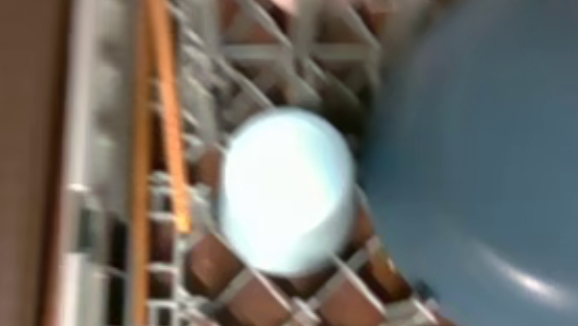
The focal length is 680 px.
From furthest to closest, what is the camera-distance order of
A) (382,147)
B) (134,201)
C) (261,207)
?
(134,201) > (382,147) > (261,207)

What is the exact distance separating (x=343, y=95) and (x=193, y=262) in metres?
0.133

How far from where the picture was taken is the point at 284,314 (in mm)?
388

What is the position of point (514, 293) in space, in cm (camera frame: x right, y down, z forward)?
(9.8, 5.8, 30.5)

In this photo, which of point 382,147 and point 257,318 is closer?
point 382,147

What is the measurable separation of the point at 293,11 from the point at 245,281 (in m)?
0.162

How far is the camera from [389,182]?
0.333 metres

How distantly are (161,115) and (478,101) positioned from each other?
0.599ft

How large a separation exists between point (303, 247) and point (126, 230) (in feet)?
0.356

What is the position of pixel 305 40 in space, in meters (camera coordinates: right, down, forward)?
(0.008, -0.069, 0.402)

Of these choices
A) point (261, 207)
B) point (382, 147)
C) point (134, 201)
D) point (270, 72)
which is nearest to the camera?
point (261, 207)

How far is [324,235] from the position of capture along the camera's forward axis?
31.9 cm

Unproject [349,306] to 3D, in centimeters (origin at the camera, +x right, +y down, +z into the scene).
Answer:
(3.4, 8.3, 38.9)

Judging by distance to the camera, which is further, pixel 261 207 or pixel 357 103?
pixel 357 103

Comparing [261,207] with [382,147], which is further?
[382,147]

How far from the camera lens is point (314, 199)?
30.2cm

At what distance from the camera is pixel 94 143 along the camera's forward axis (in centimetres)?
32.4

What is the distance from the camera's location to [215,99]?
41.3 centimetres

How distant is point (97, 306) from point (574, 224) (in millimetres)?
223

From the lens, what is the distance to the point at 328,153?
1.011 feet

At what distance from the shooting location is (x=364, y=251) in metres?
0.390

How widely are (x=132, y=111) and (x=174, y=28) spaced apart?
0.225 ft

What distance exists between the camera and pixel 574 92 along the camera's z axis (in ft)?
1.047
